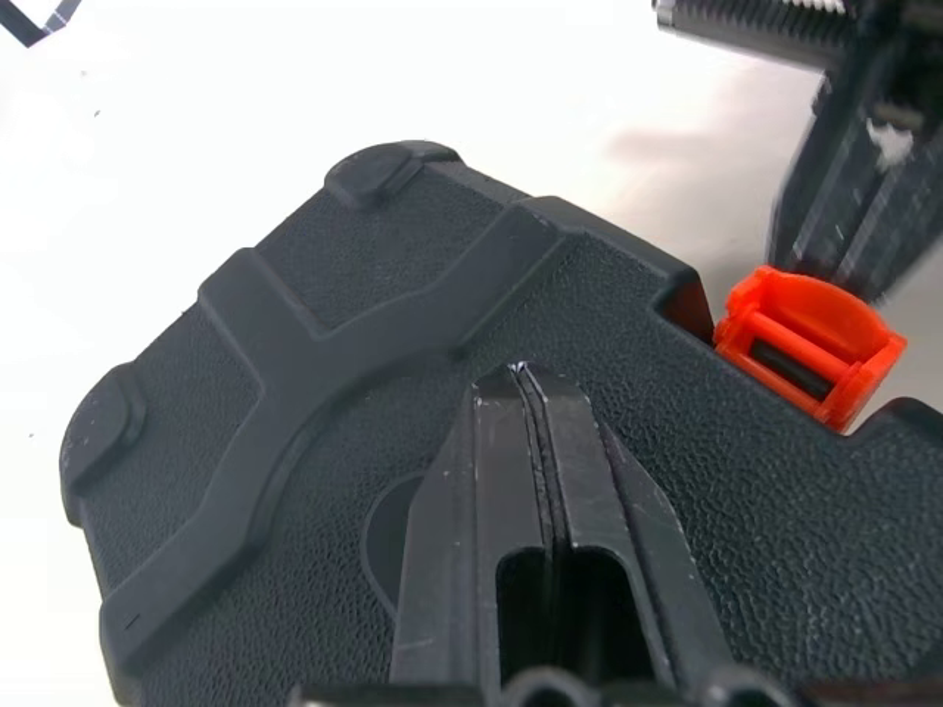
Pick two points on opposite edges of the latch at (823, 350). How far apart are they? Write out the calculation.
Real size ≈ 3.0 cm
Opposite edges: (731, 289), (877, 386)
Size in the image = √((877 - 731)² + (386 - 289)²) = 175 px
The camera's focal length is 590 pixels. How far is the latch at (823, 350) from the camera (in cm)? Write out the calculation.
Distance from the camera = focal length · real size / size in the image = 590 · 3.0 / 175 = 10.1 cm
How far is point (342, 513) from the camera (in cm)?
10.6
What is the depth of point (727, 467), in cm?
8.9
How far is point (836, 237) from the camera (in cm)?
11.3
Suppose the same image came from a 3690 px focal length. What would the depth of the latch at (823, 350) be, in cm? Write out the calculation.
Distance from the camera = focal length · real size / size in the image = 3690 · 3.0 / 175 = 63.3 cm
